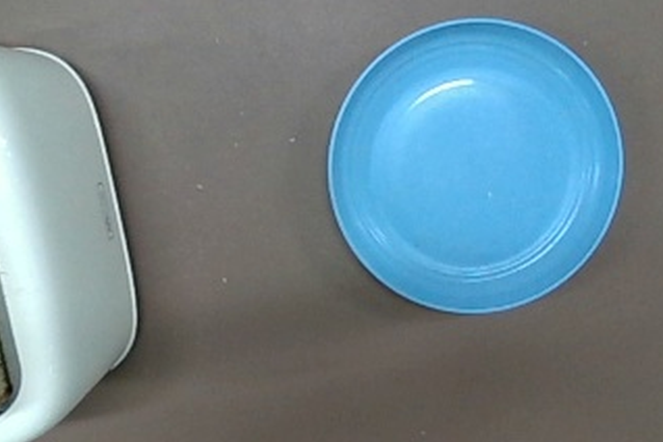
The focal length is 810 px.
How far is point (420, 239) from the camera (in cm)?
56.5
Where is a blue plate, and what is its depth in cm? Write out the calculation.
Pixel: (476, 140)
Endpoints: (329, 166), (622, 166)
Size in the image = 622 - 329 = 293 px
Actual size ~ 19.8 cm
Distance = focal length * actual size / size in the image = 810 * 19.8 / 293 = 54.7 cm
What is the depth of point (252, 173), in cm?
56.6
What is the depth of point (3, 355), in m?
0.42
